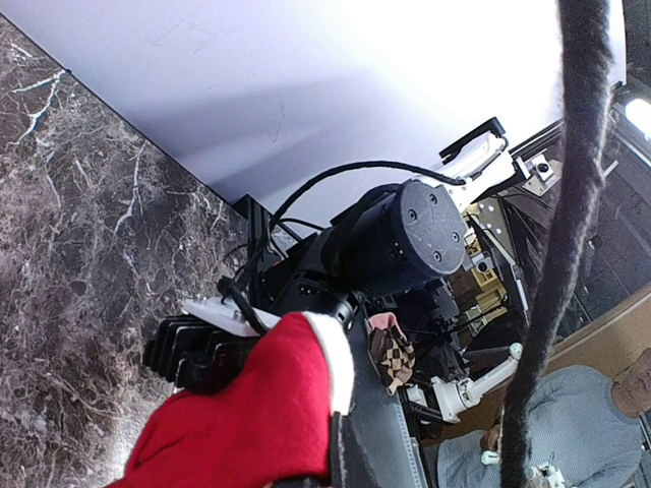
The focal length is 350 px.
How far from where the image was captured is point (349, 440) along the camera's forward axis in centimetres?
7.6

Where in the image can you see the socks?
(244, 407)

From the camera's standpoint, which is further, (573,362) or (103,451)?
(573,362)

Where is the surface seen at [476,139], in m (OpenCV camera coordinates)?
(0.208, -0.137, 0.408)

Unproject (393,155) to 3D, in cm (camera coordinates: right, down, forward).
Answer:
(15.4, -18.3, 68.1)

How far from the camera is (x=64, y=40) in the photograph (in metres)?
0.392

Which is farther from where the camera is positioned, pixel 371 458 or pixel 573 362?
pixel 573 362

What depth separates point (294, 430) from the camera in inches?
3.02

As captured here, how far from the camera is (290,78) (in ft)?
1.755

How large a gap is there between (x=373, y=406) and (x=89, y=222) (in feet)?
1.993

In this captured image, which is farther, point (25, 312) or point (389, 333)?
point (389, 333)

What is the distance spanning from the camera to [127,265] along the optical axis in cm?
34.0

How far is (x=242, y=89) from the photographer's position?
0.534m

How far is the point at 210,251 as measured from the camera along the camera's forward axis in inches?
19.11

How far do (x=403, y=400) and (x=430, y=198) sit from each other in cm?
72.7

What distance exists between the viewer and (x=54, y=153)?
1.008 ft

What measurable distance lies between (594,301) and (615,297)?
437 mm

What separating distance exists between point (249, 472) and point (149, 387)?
27.3 centimetres
